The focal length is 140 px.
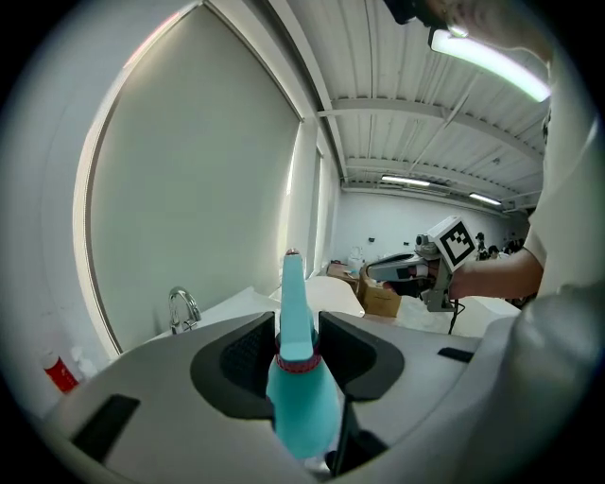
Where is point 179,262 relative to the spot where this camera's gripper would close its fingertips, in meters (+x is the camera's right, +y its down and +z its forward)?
(-0.556, 0.036, 0.413)

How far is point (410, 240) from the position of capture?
11.714ft

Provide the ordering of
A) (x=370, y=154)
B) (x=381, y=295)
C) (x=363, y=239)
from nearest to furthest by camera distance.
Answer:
(x=381, y=295) → (x=370, y=154) → (x=363, y=239)

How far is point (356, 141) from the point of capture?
2.14 meters

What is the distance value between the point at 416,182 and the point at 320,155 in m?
2.21

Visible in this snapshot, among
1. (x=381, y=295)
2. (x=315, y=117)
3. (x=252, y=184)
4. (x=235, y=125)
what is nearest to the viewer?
(x=235, y=125)

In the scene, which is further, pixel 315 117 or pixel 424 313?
pixel 424 313

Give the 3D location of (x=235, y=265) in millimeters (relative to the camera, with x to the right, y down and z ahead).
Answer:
(-439, 153, 906)

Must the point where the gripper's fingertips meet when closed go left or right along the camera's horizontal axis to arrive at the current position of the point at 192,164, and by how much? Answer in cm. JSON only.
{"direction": "left", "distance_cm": 49.8}

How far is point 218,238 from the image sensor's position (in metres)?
0.74

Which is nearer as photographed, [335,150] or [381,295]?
[381,295]

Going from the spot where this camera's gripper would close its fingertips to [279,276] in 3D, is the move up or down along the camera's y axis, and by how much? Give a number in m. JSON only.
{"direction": "down", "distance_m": 0.342}

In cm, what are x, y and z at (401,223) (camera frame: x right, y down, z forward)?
(291.6, -55.2, 363.2)

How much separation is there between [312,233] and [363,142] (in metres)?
1.94

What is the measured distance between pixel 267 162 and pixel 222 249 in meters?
0.77

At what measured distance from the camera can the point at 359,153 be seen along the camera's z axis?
252.5 cm

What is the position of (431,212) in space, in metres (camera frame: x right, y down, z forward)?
(3.822, -0.889, 3.267)

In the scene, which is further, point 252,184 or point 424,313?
point 424,313

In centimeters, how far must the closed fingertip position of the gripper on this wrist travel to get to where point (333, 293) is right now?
145.4

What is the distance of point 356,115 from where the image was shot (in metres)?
1.53

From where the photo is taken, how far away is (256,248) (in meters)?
1.11

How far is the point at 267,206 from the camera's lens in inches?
46.69

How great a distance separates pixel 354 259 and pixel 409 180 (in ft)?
7.98

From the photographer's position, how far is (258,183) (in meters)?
1.01

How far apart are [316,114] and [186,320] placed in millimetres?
2141

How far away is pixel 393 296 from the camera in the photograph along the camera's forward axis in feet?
5.77

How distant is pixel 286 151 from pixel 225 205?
96.5cm
